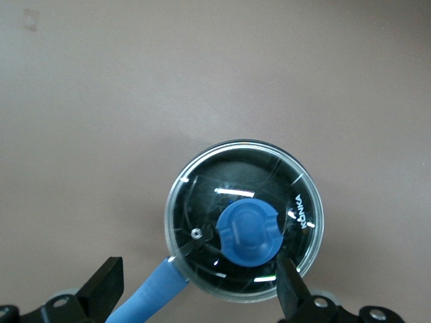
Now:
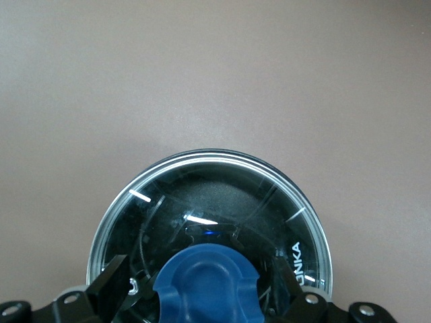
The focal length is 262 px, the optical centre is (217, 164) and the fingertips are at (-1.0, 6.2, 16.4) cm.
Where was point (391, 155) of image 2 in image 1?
[366, 129]
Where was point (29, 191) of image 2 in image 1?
[99, 182]
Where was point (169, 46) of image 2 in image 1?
[187, 61]
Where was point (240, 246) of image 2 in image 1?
[263, 199]
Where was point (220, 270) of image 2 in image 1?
[253, 213]
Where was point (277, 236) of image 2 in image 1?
[284, 192]
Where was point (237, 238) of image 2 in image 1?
[258, 196]
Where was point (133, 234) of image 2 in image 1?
[190, 202]
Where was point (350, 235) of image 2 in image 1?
[338, 189]
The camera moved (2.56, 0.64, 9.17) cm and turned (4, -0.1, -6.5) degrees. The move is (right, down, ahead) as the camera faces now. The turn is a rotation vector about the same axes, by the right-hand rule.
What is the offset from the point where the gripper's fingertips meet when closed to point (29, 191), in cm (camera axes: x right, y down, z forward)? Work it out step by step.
Match in image 1: (99, 182)
Lens distortion: small
Without the rotation = (99, 182) rotated by (-4, 0.1, 6.5) degrees = (97, 187)
Shift in x = 97 - 29 = 68 px
Pixels from centre = 97 - 217 = -120 px
Depth = (focal length * move right - pixels from centre * move ahead) / shift = (262 * 2.56 - (-120) * 9.17) / 68 = (670.72 - (-1100.4)) / 68 = 1771.12 / 68 = 26.0 cm
Right of the camera ~ -18.9 cm
Down from the camera ~ 2.7 cm
Offset = (right, down, depth) - fingertips = (-18.9, 2.7, 26.0) - (-1.0, 6.2, 16.4) = (-17.9, -3.5, 9.6) cm
Would closing now pinch that exact spot? no
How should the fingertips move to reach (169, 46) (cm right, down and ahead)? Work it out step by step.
Match in image 1: (187, 61)
Lens distortion: small
Without the rotation = (187, 61) rotated by (-4, 0.1, 6.5) degrees = (199, 79)
Shift in y = 79 - 46 = 33 px
Pixels from centre = 79 - 164 = -85 px
Depth = (focal length * move down - pixels from centre * move ahead) / shift = (262 * 0.64 - (-85) * 9.17) / 33 = (167.68 - (-779.45)) / 33 = 947.13 / 33 = 28.7 cm
Right of the camera ~ -5.3 cm
Down from the camera ~ -13.1 cm
Offset = (right, down, depth) - fingertips = (-5.3, -13.1, 28.7) - (-1.0, 6.2, 16.4) = (-4.3, -19.3, 12.3) cm
Would closing now pinch that exact spot? no
